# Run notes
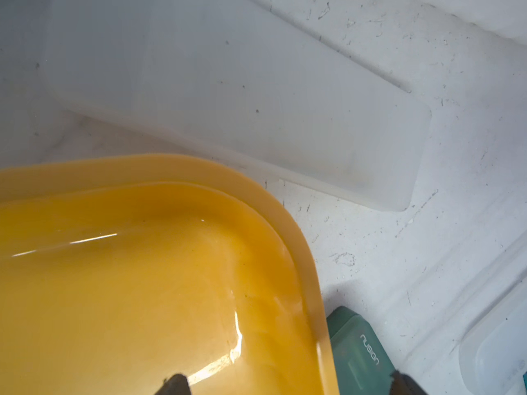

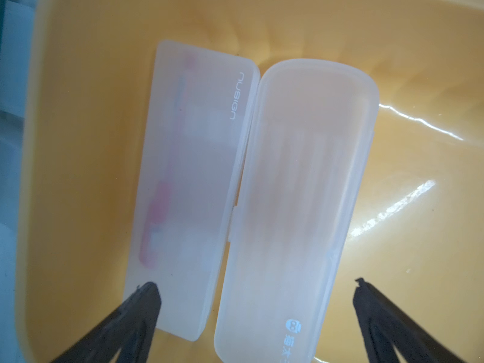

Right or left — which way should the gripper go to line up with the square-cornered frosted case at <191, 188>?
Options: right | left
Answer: left
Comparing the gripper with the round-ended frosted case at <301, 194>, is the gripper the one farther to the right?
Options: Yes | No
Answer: No
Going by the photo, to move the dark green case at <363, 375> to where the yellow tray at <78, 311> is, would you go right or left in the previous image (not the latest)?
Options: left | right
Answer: left
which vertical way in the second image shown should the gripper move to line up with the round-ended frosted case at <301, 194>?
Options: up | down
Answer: up
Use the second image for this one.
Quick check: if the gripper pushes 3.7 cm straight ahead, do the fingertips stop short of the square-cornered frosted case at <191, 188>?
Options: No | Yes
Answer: Yes
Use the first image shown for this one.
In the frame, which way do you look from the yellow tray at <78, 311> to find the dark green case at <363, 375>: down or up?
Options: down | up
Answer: down
